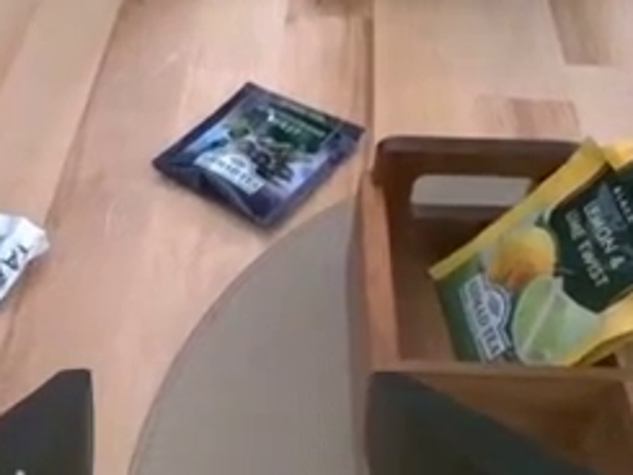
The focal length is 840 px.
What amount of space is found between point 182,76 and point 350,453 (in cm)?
21.9

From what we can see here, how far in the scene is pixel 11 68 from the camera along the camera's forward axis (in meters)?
0.419

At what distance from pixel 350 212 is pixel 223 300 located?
0.071 meters

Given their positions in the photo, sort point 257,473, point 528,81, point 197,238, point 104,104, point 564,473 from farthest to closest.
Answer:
point 528,81 → point 104,104 → point 197,238 → point 257,473 → point 564,473

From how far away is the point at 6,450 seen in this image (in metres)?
0.074

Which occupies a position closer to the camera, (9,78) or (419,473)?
(419,473)

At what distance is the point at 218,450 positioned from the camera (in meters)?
0.282

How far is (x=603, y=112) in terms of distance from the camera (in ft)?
1.379

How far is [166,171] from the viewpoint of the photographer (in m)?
0.368

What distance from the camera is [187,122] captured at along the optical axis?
1.300 feet

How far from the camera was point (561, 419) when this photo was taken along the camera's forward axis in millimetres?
271

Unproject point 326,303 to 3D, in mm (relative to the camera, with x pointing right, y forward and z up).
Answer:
(2, 329, -26)

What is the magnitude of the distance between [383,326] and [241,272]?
0.087 meters

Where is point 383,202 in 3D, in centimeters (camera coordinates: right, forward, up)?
(2.2, 30.0, 1.2)

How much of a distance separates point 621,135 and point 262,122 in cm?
16.1

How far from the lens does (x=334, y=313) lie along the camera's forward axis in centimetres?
32.6

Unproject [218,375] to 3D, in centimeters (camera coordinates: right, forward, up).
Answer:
(-3.6, 30.3, -5.0)

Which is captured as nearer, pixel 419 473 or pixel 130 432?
pixel 419 473

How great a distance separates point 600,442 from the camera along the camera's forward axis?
0.871 ft

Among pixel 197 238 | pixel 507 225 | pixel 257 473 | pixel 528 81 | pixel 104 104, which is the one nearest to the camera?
pixel 257 473

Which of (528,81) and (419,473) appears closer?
(419,473)

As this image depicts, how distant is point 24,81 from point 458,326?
249 mm

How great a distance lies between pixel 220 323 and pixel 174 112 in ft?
0.424
